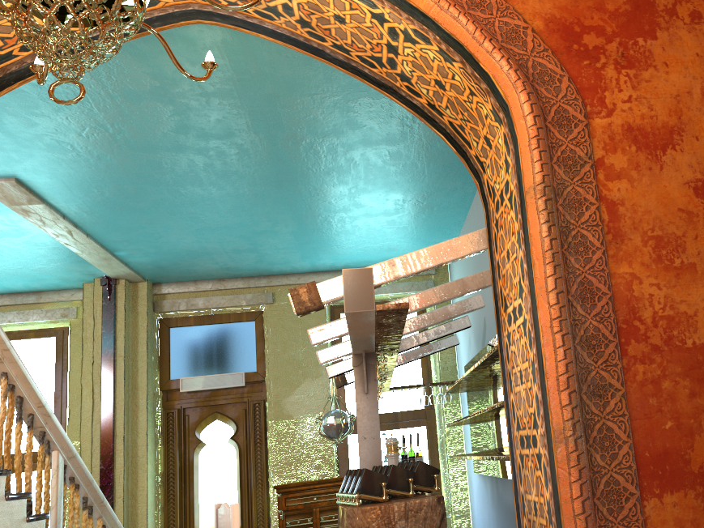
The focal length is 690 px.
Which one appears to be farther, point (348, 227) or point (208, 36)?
point (348, 227)

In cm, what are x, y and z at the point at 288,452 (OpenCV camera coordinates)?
(-86, 280, 1053)

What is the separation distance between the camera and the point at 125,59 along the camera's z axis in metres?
5.36

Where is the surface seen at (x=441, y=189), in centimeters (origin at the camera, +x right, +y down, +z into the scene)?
(103, -87, 800)

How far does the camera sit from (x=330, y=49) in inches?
180

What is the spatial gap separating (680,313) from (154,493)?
9.05 meters

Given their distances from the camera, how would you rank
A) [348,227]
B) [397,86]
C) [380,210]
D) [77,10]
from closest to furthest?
1. [77,10]
2. [397,86]
3. [380,210]
4. [348,227]

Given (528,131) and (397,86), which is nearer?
(528,131)

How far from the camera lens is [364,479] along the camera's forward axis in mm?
4277

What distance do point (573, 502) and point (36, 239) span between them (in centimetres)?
777

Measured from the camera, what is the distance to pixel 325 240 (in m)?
9.62

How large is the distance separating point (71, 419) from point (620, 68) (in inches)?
378

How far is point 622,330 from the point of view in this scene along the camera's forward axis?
3.06m

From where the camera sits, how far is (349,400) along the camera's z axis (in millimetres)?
10812

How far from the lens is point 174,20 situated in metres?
4.77

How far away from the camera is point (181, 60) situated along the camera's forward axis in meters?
5.37

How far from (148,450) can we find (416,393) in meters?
3.84

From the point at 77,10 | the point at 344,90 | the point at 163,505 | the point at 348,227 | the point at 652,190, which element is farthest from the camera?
the point at 163,505

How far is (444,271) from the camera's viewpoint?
36.7 feet

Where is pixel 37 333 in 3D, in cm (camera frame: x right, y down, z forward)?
(-447, 104, 1127)

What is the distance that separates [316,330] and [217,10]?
7.94ft

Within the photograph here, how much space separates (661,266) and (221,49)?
353 centimetres
